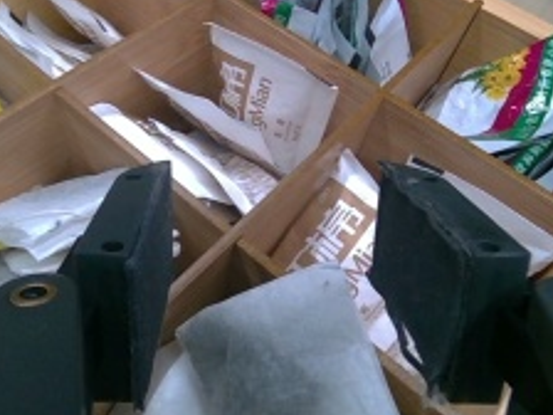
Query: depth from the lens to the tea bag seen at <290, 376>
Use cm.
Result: about 11.3 centimeters
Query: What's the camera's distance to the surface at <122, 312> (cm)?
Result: about 7.1 centimeters
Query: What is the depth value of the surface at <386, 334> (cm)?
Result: about 15.0 centimeters
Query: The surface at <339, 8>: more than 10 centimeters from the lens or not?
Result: yes
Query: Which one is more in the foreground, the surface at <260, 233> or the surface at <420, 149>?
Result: the surface at <260, 233>
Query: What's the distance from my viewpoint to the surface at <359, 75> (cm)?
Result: about 16.9 centimeters
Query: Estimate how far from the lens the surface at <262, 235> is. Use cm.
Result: about 14.9 centimeters
